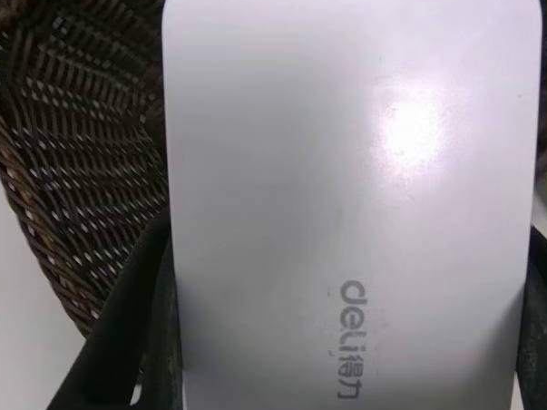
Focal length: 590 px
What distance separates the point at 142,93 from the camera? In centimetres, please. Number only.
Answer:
35.8
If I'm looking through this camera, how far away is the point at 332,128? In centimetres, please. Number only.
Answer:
10.2
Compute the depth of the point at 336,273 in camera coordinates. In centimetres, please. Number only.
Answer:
10.7
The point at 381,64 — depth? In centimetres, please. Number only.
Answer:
9.9
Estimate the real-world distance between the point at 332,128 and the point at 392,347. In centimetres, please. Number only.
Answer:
4.3
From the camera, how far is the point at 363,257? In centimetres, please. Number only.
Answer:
10.6
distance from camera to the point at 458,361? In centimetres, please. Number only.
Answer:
10.9
